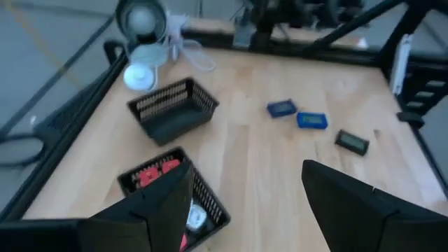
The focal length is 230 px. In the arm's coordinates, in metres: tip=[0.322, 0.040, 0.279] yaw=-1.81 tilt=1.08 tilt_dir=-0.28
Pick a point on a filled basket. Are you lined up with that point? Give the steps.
Filled basket: pixel (213, 206)
Spot straight below the gripper: below the image
Gap right in the image ≈ -0.014 m
Gap up in the image ≈ 0.083 m
Image right, in the arm's axes = (cos(yaw), sin(yaw)) = (cos(-1.81), sin(-1.81)) = (-0.237, -0.972)
Image up, in the arm's axes = (-sin(yaw), cos(yaw)) = (0.972, -0.237)
Move = gap right · image right + gap up · image up = -0.014 · (-0.237, -0.972) + 0.083 · (0.972, -0.237) = (0.084, -0.006) m
New position = tip + move = (0.322, 0.040) + (0.084, -0.006) = (0.406, 0.034) m
Length of the move = √(0.084² + (-0.006)²) = 0.084 m
Lined up (within 0.02 m)? 0.084 ≥ 0.02, so no
